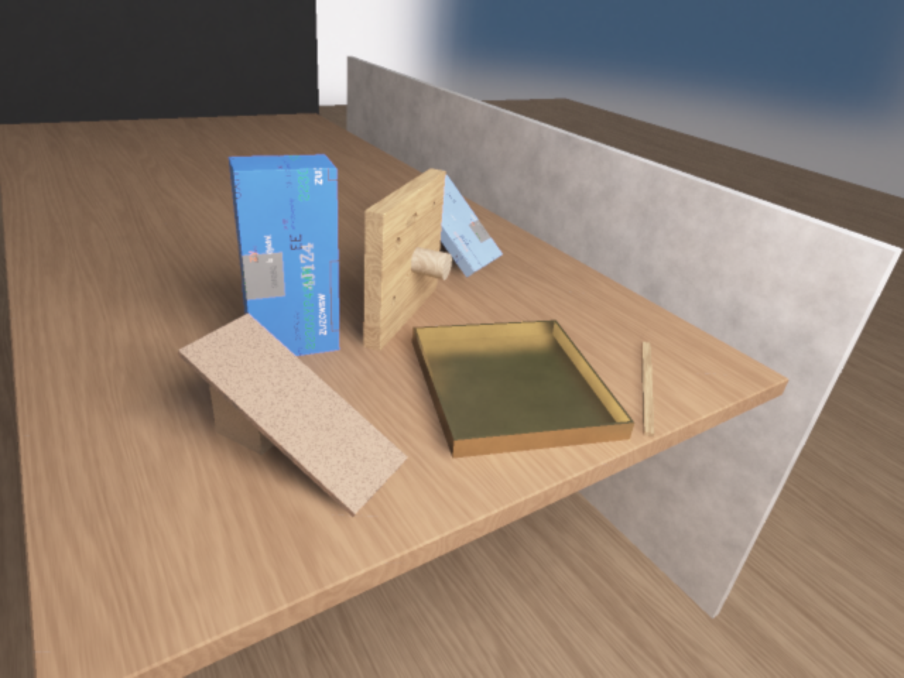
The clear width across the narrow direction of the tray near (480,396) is 20.5 centimeters.
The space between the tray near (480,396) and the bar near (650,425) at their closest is 2.0 centimeters.
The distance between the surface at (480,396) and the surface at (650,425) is 20.4 centimeters.
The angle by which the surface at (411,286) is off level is 90°.
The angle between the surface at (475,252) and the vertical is 49°.
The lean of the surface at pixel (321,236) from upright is 0°.
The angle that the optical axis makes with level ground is 31°.
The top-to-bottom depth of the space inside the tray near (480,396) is 2.1 centimeters.
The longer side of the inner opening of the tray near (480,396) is 22.9 centimeters.
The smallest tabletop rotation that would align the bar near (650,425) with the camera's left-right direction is 75°.
